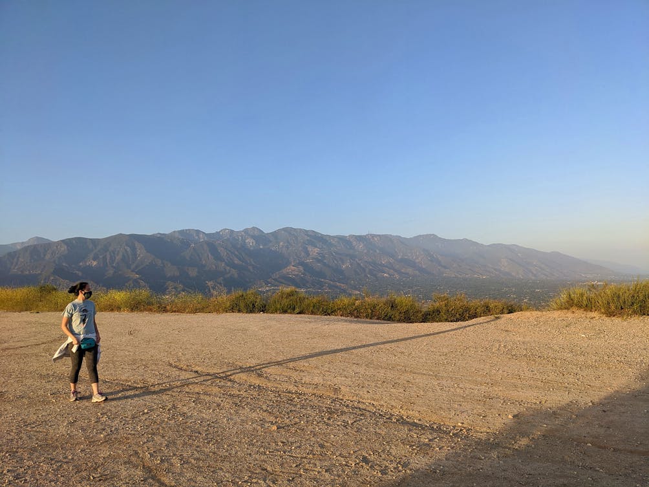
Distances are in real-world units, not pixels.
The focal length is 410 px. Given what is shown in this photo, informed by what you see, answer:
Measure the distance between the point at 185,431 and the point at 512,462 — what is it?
400 cm

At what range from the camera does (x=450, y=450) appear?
4844mm

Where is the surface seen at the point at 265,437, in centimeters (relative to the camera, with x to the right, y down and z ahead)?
(-74, 246, 524)

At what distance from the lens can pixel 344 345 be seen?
11.2 m

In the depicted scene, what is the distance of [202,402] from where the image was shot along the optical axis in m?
6.63

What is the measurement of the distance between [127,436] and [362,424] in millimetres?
3078

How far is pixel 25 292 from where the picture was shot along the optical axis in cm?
2380

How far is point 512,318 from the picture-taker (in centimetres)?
1392

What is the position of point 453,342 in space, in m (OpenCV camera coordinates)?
(3.49, 2.67, 11.16)

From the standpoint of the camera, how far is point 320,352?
1039 centimetres

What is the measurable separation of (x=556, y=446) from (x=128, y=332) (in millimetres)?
13030

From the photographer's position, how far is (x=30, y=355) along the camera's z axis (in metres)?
10.6

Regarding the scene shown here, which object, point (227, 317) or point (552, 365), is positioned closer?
point (552, 365)

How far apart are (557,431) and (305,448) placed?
3.29 m

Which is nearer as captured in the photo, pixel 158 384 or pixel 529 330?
pixel 158 384

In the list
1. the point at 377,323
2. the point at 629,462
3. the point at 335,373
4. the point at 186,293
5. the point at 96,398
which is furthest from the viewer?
the point at 186,293

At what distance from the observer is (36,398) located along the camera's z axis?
275 inches

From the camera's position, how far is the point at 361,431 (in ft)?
17.8

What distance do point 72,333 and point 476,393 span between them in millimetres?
6879

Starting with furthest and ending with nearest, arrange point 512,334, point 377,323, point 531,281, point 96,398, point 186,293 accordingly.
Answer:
point 531,281 > point 186,293 > point 377,323 > point 512,334 > point 96,398

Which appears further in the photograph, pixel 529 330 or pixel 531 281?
pixel 531 281

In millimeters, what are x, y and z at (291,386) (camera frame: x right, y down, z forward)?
(-597, 2614, 7555)

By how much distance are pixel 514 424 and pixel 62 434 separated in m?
5.99
